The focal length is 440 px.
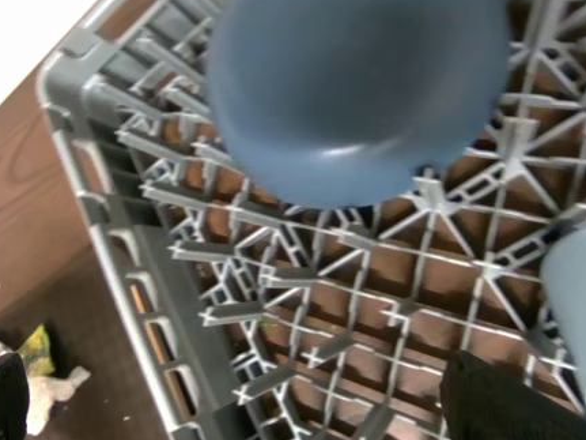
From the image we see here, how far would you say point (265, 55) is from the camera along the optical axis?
0.28m

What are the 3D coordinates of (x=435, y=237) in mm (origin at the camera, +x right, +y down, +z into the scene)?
(98, 12, 321)

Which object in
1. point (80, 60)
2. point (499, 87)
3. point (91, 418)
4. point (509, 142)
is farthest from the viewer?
point (91, 418)

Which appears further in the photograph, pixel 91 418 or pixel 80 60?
pixel 91 418

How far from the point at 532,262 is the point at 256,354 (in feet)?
0.67

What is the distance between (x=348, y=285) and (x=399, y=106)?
142mm

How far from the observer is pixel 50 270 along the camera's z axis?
0.47 metres

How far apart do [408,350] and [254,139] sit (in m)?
0.18

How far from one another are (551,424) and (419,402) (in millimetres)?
264

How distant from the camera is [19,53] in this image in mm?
493

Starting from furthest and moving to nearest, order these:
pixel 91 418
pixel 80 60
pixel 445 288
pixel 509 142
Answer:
1. pixel 91 418
2. pixel 80 60
3. pixel 445 288
4. pixel 509 142

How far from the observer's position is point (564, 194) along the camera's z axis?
29.6 centimetres

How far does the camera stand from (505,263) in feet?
0.99

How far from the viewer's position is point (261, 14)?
11.05 inches

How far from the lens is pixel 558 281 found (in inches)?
9.62

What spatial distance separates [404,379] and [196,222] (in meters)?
0.21

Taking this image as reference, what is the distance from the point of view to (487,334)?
0.30 metres

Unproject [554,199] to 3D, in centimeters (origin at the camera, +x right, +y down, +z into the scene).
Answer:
(16.3, -1.3, 29.8)

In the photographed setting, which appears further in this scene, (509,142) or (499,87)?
(509,142)

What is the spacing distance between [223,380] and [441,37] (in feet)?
0.90

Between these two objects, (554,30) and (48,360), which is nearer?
(554,30)

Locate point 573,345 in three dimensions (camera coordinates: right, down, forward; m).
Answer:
(0.131, 0.059, 0.223)

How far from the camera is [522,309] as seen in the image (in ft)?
0.97
